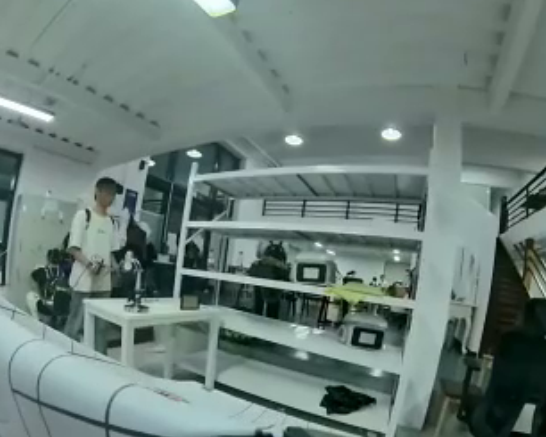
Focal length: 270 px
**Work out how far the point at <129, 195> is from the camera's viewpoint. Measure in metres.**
5.52 m.

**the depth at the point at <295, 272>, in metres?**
2.02 m.

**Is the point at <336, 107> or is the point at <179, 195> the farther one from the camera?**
The point at <179, 195>.

